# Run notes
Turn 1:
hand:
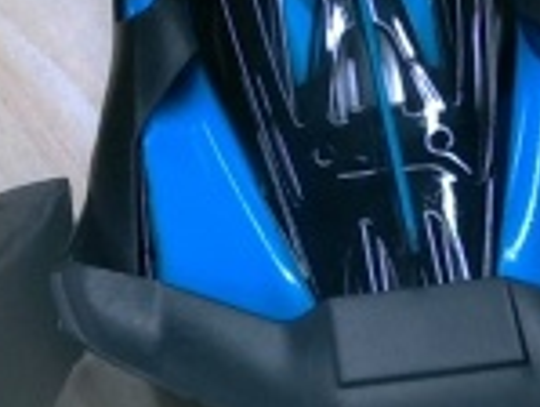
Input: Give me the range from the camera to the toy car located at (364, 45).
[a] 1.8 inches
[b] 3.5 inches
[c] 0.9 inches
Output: b
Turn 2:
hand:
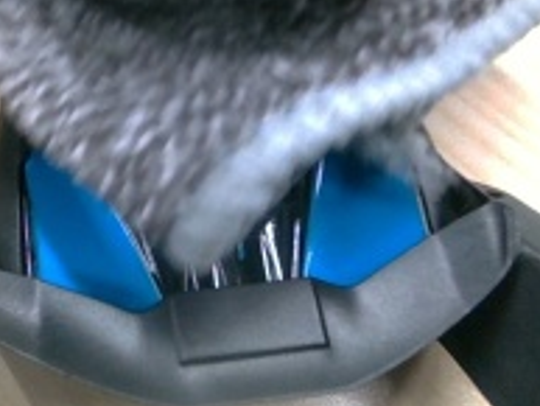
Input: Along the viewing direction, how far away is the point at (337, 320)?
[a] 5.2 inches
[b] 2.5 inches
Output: b
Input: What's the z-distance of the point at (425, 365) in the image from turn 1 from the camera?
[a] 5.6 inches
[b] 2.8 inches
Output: b
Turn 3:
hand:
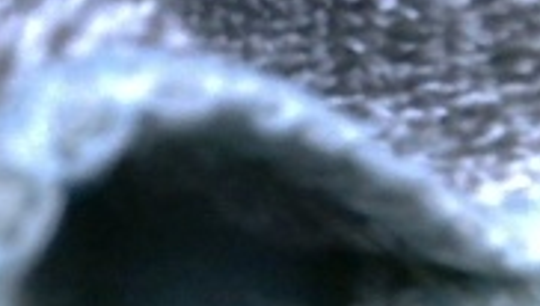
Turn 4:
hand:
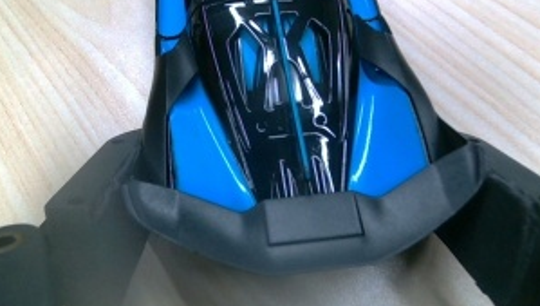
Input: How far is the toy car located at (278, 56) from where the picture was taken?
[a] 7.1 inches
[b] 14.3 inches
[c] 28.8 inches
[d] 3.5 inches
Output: d
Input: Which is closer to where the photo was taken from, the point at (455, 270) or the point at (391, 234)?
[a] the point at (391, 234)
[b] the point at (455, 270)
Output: a
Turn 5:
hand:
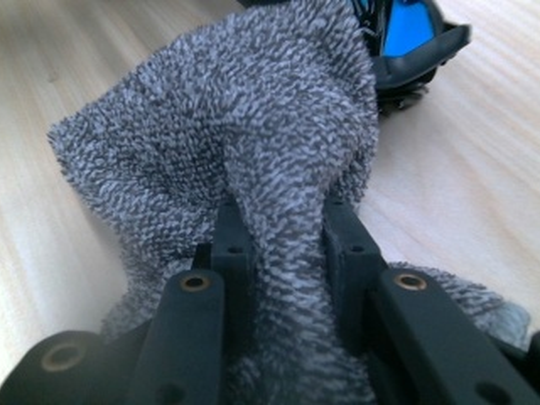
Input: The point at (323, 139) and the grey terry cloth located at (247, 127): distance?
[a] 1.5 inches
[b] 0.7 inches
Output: b
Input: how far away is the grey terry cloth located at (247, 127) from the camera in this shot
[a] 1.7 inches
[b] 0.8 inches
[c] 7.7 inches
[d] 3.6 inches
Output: d
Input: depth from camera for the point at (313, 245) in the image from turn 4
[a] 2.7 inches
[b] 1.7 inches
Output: a
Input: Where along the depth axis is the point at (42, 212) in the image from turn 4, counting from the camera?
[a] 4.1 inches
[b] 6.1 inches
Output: a
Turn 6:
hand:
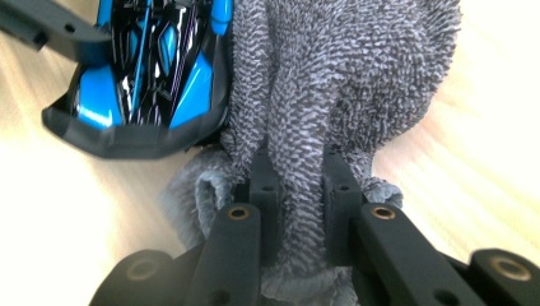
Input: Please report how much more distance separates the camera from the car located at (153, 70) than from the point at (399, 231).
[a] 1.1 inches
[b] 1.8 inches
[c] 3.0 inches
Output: b
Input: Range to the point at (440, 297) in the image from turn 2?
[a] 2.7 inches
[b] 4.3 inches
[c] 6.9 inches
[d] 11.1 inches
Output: a
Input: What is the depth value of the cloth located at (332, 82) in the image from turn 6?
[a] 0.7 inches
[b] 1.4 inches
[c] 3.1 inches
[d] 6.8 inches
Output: c
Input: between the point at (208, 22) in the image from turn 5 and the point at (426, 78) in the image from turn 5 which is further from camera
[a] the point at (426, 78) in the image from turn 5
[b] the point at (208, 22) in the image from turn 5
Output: b
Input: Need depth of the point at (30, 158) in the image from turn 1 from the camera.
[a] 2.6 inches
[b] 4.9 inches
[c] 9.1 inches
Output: b
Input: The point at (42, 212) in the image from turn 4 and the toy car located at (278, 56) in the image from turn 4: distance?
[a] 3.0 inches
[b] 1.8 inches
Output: a
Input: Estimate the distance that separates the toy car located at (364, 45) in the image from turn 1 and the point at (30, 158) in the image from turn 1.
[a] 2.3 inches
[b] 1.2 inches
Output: a
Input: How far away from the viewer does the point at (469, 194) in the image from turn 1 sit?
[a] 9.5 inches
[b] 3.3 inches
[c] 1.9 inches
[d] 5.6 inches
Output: b
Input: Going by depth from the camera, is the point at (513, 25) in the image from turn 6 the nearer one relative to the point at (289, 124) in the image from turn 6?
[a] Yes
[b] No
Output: b
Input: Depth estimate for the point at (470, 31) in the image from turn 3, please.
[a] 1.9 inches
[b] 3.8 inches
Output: a
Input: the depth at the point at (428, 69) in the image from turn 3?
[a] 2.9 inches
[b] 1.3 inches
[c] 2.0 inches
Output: c
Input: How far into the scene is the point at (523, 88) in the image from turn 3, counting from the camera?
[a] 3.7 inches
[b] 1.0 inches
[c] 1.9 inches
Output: c
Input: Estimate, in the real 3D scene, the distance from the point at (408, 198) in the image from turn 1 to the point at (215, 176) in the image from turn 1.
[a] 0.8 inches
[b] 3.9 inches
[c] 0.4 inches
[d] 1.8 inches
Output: a
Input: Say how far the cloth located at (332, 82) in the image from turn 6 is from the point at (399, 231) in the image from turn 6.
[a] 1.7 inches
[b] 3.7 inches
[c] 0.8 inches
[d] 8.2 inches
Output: a
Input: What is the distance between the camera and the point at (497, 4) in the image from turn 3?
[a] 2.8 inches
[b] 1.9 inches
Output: b
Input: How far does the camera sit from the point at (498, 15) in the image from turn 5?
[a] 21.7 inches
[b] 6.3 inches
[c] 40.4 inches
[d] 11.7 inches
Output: b
